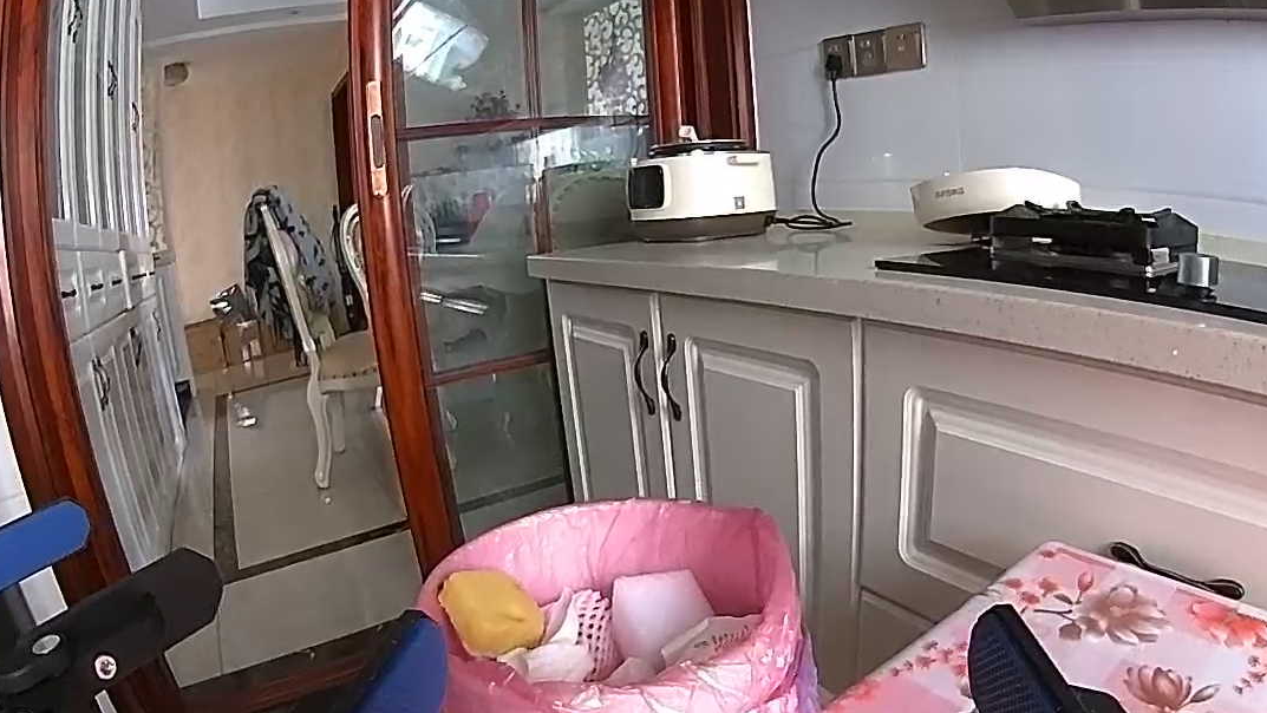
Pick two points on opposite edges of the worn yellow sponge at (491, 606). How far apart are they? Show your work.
Real size ≈ 5.8 cm
Opposite edges: (471, 570), (514, 649)
Apparent size = √((514 - 471)² + (649 - 570)²) = 90 px
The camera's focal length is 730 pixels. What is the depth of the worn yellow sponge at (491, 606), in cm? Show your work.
Distance from the camera = focal length · real size / apparent size = 730 · 5.8 / 90 = 47.0 cm
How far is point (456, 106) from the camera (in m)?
1.314
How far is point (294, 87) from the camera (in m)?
4.318
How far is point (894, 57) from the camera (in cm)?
123.1
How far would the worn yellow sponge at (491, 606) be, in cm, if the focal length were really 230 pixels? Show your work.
Distance from the camera = focal length · real size / apparent size = 230 · 5.8 / 90 = 14.8 cm
